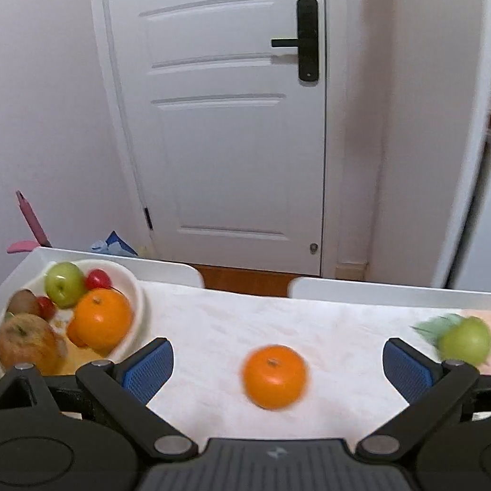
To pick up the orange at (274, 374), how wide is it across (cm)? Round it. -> Roughly 5 cm
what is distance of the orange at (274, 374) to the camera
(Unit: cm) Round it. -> Roughly 28 cm
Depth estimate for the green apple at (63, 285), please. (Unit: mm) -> Roughly 361 mm
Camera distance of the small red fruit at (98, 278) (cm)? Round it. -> Roughly 39 cm
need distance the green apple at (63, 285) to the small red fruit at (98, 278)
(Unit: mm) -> Roughly 45 mm
